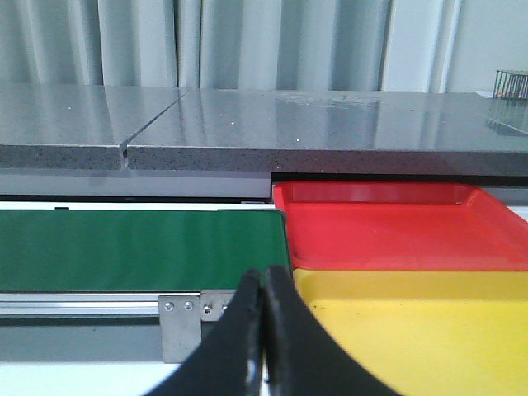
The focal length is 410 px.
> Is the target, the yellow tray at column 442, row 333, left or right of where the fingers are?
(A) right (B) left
A
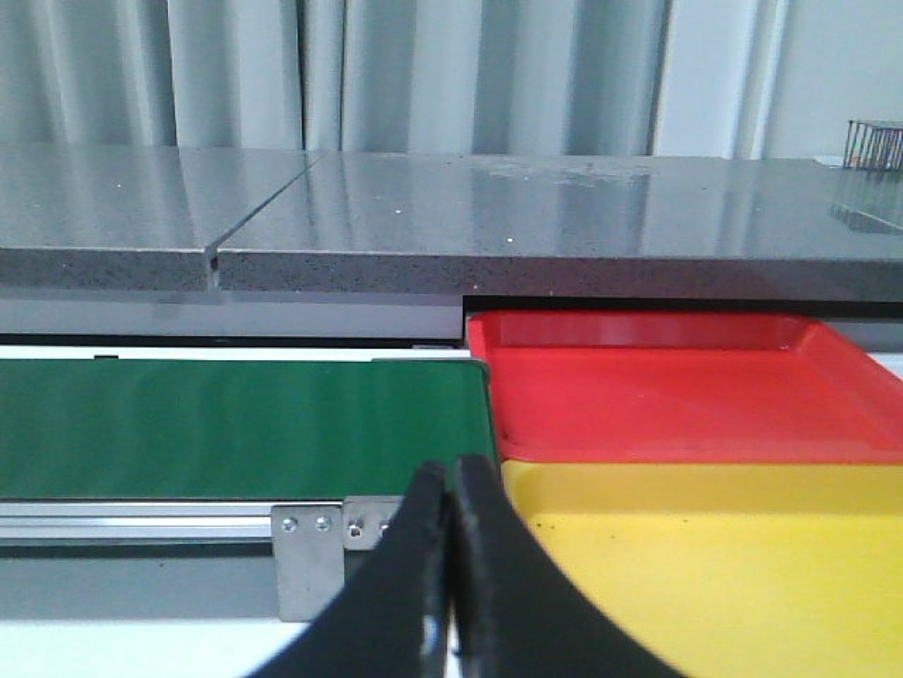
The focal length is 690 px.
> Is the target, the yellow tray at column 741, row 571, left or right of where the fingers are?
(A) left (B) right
B
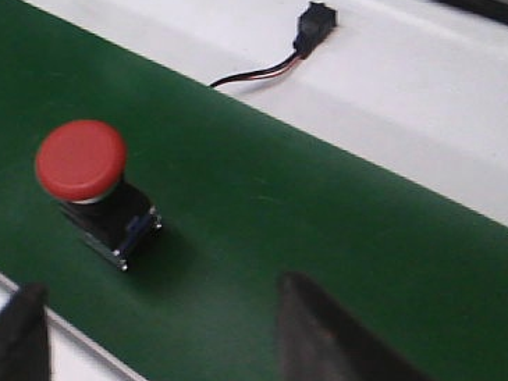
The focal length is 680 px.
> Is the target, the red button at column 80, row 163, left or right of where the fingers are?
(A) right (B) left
B
